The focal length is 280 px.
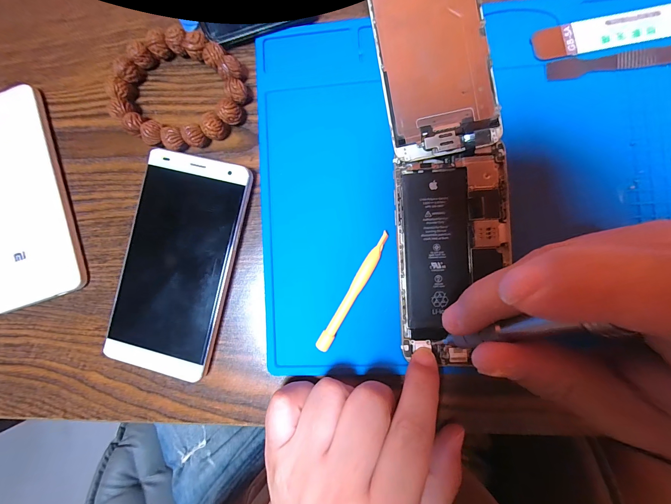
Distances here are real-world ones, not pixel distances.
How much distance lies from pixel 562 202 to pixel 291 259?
0.560ft

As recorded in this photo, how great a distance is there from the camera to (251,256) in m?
0.190

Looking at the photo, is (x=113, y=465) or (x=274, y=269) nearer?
(x=274, y=269)

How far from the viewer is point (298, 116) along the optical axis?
0.622ft

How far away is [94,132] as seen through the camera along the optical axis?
201 millimetres

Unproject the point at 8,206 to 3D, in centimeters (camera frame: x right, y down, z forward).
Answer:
(-27.2, -3.8, 23.5)

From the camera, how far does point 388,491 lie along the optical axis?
13.2cm

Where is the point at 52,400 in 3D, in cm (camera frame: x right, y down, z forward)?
(-19.9, 10.4, 19.9)

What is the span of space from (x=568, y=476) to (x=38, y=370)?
56.2cm

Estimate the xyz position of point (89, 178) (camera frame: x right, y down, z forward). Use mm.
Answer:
(-174, -52, 200)

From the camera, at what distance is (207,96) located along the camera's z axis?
19.6 centimetres

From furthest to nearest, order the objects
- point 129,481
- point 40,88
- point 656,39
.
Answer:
point 129,481
point 40,88
point 656,39

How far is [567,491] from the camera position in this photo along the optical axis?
351mm

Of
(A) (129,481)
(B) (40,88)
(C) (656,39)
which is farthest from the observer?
(A) (129,481)

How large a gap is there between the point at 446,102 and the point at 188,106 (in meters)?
0.173

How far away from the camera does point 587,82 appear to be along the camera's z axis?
17.2 cm

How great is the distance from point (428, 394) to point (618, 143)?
18.7 centimetres

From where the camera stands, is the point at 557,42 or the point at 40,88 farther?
the point at 40,88

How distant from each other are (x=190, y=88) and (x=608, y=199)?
27.9 cm

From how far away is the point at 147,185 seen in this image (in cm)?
18.9

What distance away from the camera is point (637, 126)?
0.170 metres

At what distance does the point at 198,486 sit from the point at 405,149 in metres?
0.489

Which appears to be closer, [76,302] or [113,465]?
[76,302]
